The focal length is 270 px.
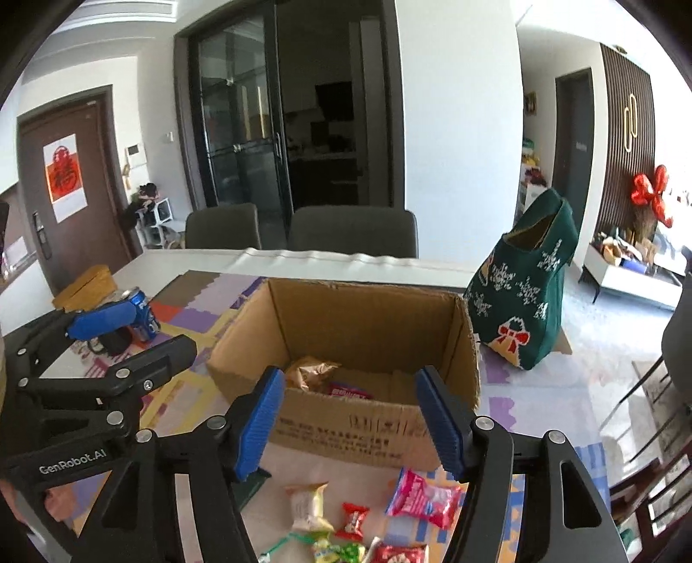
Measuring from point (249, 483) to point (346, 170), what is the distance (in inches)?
114.32

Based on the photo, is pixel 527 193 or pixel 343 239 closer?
pixel 343 239

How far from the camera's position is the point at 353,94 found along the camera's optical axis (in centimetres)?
123.4

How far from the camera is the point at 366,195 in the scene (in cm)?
159.1

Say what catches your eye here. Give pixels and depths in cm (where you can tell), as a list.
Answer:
- pink-red packet [350,392]
- open cardboard box [359,433]: 20.2 cm
- pink packet [422,498]: 20.2 cm
- gold biscuit packet [309,373]: 33.2 cm
- cream wafer packet [308,507]: 20.1 cm
- small red candy [355,520]: 19.8 cm

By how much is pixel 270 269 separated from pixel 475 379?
1.936 feet

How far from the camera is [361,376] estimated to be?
0.364m

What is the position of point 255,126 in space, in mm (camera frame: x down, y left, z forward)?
(-1094, 603, 1368)

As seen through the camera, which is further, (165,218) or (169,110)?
(165,218)

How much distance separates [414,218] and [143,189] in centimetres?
217.3

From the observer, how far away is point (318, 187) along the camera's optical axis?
111.88 inches

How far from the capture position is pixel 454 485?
0.749 feet

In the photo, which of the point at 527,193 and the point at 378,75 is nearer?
the point at 378,75

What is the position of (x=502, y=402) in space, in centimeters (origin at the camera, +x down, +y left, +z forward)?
(14.5, -21.3, 30.8)

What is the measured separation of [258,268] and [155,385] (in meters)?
0.618

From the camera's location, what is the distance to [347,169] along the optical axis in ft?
8.675

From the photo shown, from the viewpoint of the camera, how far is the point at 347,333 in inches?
13.17

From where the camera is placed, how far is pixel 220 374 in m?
0.203
